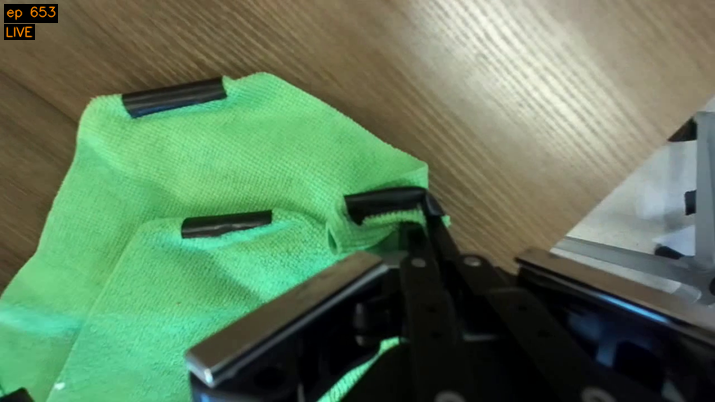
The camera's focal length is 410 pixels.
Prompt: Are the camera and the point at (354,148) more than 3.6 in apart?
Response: yes

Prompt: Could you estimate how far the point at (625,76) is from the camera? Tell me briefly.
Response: 8.1 in or so.

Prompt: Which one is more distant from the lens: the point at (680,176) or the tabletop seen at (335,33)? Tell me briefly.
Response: Farther: the point at (680,176)

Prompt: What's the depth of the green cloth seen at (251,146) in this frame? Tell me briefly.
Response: Estimated at 7.7 in.

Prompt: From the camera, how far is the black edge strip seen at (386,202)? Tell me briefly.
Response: Around 6.9 in.

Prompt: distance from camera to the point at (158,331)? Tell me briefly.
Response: Maybe 8.0 in.

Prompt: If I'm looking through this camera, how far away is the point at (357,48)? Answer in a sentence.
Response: It's about 7.8 in away.

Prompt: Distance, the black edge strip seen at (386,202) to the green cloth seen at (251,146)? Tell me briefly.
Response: Best guess: 2.8 in.

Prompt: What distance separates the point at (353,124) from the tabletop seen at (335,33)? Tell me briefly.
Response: Best guess: 1.8 in.

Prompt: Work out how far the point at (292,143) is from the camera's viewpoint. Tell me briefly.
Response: 7.6 in from the camera.

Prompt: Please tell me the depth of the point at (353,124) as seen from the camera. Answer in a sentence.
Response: I'd say 7.7 in.

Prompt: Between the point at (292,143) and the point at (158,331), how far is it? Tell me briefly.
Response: Estimated: 4.5 in.

